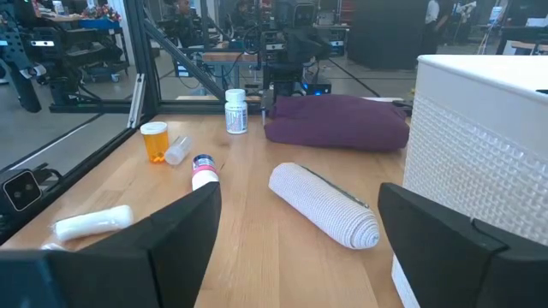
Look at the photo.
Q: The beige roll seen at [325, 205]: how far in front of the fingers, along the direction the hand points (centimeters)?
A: 19.1
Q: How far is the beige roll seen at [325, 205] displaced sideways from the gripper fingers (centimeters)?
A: right: 5.1
